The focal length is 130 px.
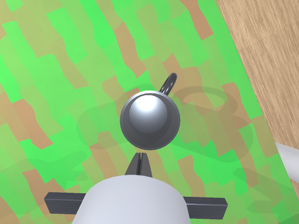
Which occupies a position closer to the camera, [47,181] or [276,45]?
[47,181]

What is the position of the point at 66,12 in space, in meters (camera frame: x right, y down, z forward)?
(-0.138, -0.165, 0.222)

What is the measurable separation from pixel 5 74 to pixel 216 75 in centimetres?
36.6

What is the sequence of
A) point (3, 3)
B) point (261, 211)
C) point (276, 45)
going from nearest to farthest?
point (3, 3)
point (261, 211)
point (276, 45)

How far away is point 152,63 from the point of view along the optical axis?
0.772 ft

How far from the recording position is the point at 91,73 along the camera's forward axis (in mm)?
233

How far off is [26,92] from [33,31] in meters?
0.102

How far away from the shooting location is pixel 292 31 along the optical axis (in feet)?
3.611

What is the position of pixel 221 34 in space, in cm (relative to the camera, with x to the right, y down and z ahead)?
(12.6, -13.7, 23.5)

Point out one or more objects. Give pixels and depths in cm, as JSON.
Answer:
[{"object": "mug", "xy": [151, 118], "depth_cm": 24.0}]

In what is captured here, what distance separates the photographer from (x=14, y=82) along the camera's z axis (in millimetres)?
229

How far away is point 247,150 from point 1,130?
451 mm

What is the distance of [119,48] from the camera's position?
0.757 feet

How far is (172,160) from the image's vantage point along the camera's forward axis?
253mm

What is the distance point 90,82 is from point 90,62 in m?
0.034

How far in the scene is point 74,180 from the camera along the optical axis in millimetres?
249

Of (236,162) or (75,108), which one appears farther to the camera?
(236,162)

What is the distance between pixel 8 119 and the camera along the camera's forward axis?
23.4cm
